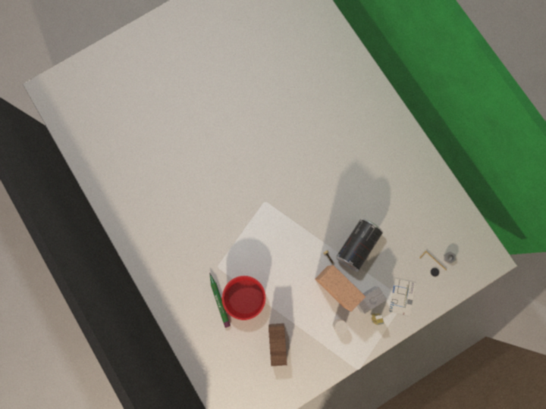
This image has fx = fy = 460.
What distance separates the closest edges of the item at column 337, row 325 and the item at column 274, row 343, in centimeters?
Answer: 12.2
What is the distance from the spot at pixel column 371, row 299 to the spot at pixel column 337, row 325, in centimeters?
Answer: 10.2
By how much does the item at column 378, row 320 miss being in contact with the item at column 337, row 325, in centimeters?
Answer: 6.9
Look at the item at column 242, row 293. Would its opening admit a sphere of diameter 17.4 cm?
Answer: No.
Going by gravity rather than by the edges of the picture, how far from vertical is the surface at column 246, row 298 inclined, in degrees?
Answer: 90
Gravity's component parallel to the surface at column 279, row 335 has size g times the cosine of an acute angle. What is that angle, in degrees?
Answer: 90
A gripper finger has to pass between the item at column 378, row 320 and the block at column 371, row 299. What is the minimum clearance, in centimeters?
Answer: 1.7
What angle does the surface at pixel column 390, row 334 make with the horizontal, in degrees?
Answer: 0
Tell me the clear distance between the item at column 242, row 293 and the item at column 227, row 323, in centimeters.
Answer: 1.1
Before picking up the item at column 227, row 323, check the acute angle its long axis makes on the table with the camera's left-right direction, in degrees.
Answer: 70
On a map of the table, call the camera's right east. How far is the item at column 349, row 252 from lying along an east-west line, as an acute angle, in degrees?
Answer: 56
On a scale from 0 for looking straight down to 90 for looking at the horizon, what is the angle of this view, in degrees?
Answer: 8
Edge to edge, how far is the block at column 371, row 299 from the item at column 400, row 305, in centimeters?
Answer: 2.3
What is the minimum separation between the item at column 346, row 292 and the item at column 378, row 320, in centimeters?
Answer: 6.0
